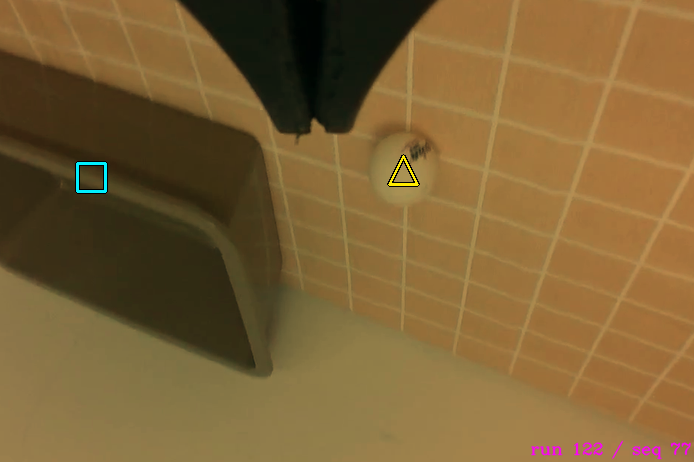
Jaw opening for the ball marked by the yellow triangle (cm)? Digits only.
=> 3.9
